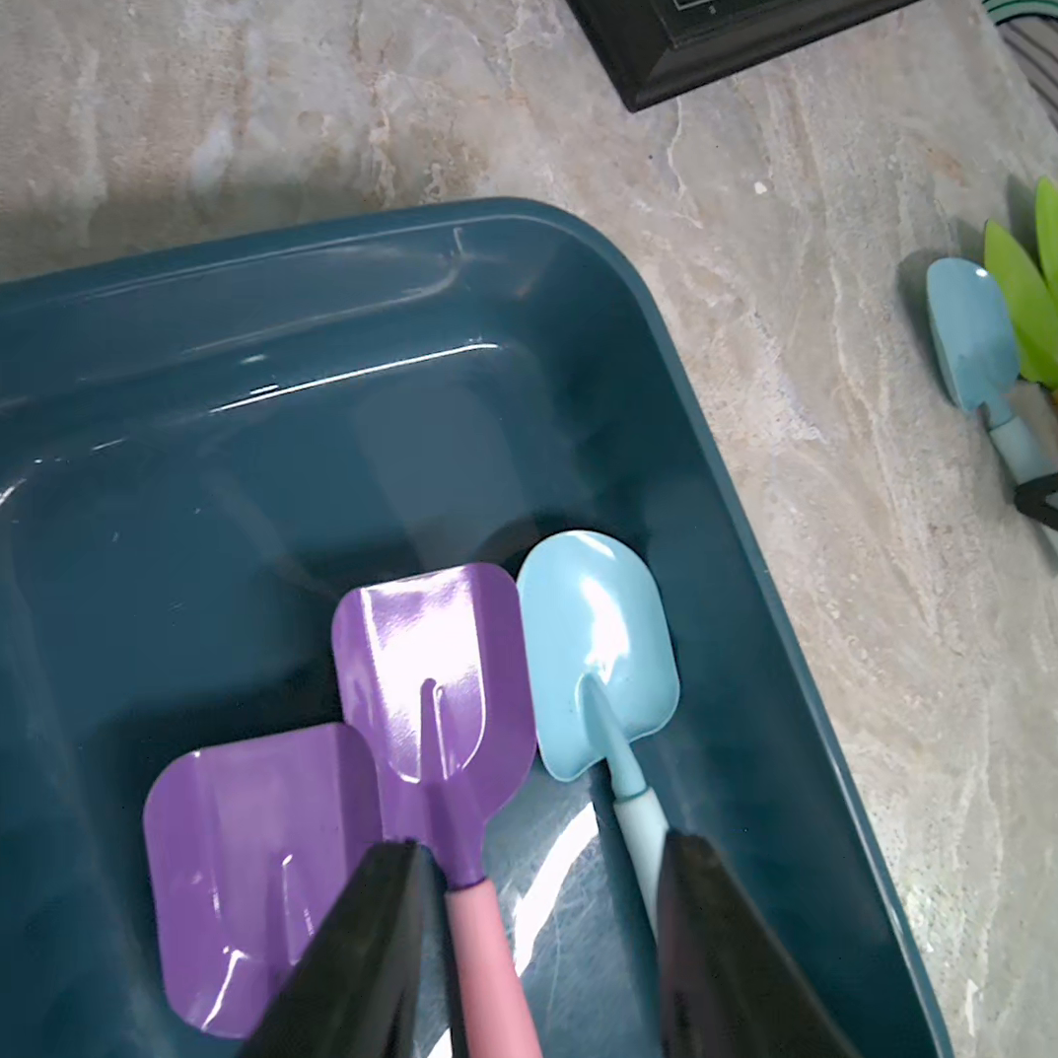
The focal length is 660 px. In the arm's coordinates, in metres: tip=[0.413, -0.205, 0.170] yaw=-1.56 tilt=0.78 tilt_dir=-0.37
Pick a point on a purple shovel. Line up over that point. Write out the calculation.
Purple shovel: at (425, 638)
Going straight down, the gripper lands at: (395, 750)
Error right in the image ≈ 0.007 m
Error up in the image ≈ 0.033 m
Image right, in the arm's axes = (cos(yaw), sin(yaw)) = (cos(-1.56), sin(-1.56)) = (0.011, -1.000)
Image up, in the arm's axes = (-sin(yaw), cos(yaw)) = (1.000, 0.011)
Move = error right × image right + error up × image up = 0.007 × (0.011, -1.000) + 0.033 × (1.000, 0.011) = (0.033, -0.007) m
Target = tip + move = (0.413, -0.205) + (0.033, -0.007) = (0.446, -0.212) m
Distance to move = √(0.033² + (-0.007)²) = 0.034 m
Lined up before the move (within 0.02 m)? 0.034 ≥ 0.02, so no
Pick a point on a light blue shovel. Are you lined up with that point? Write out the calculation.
Light blue shovel: at (602, 670)
Going straight down, the gripper lands at: (395, 750)
Error right in the image ≈ 0.080 m
Error up in the image ≈ 0.023 m
Image right, in the arm's axes = (cos(yaw), sin(yaw)) = (cos(-1.56), sin(-1.56)) = (0.011, -1.000)
Image up, in the arm's axes = (-sin(yaw), cos(yaw)) = (1.000, 0.011)
Move = error right × image right + error up × image up = 0.080 × (0.011, -1.000) + 0.023 × (1.000, 0.011) = (0.024, -0.080) m
Target = tip + move = (0.413, -0.205) + (0.024, -0.080) = (0.437, -0.285) m
Distance to move = √(0.024² + (-0.080)²) = 0.084 m
Lined up (within 0.02 m)? 0.084 ≥ 0.02, so no
